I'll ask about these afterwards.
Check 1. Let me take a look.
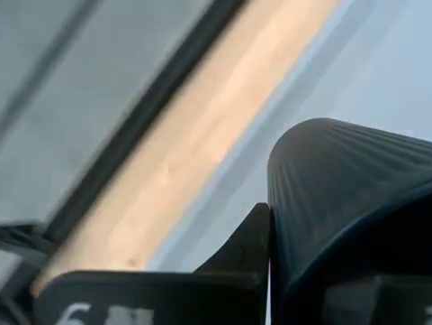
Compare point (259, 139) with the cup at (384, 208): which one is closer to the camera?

cup at (384, 208)

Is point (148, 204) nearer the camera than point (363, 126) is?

nope

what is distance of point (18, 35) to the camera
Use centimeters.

91.5

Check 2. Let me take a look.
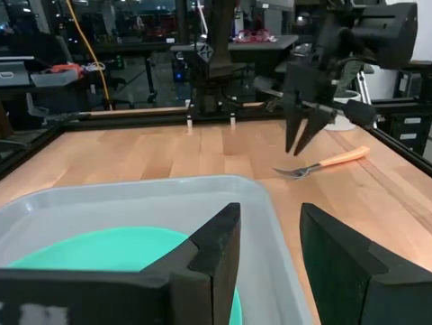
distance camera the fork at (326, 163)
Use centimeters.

50.2

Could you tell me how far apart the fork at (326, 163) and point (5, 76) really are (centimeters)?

186.2

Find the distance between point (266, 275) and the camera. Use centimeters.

29.4

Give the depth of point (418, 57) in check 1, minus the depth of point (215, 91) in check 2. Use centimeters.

-50.7

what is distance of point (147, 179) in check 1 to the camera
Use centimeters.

28.2

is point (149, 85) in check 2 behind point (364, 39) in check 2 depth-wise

yep

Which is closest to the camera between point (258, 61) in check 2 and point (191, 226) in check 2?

point (191, 226) in check 2

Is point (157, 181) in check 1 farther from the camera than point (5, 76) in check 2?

nope

